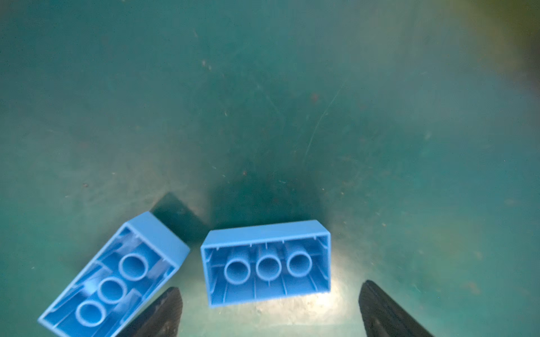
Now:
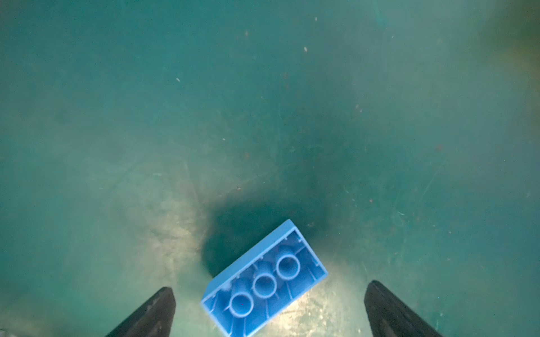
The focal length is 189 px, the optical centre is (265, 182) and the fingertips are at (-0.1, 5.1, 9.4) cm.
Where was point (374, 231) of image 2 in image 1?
[255, 206]
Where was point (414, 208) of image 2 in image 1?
[296, 173]
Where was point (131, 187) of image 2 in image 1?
out of view
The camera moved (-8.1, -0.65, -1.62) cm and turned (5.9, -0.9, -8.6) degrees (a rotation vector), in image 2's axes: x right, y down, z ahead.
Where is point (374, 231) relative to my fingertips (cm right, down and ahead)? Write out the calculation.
Match in image 1: (255, 206)
Lens distortion: small
Without the rotation = (255, 206) rotated by (-5.9, 0.9, 8.6) degrees = (253, 224)
Parallax in x = 253 - 374 = -121 px
Pixels from centre = 253 - 265 = -12 px
Depth = (focal length × move right - pixels from centre × move ahead) / parallax = (189 × (-8.1) - (-12) × (-1.62)) / (-121) = (-1530.9 - 19.44) / (-121) = -1550.34 / (-121) = 12.8 cm
Right of the camera ≈ 7.4 cm
Down from the camera ≈ 3.1 cm
From the fingertips = (right, down, depth) - fingertips = (7.4, 3.1, 12.8) - (-0.1, 5.1, 9.4) = (7.5, -2.0, 3.4) cm
If I closed now, would that point be between the fingertips? no
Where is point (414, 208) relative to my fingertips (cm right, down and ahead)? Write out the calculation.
Match in image 1: (296, 173)
Lens distortion: small
Without the rotation = (296, 173) rotated by (-5.9, 0.9, 8.6) degrees = (299, 197)
Parallax in x = 299 - 414 = -115 px
Pixels from centre = 299 - 265 = 34 px
Depth = (focal length × move right - pixels from centre × move ahead) / parallax = (189 × (-8.1) - 34 × (-1.62)) / (-115) = (-1530.9 - (-55.08)) / (-115) = -1475.82 / (-115) = 12.8 cm
Right of the camera ≈ 10.1 cm
Down from the camera ≈ 1.6 cm
From the fingertips = (right, down, depth) - fingertips = (10.1, 1.6, 12.8) - (-0.1, 5.1, 9.4) = (10.2, -3.5, 3.4) cm
If I closed now, would that point be between the fingertips? no
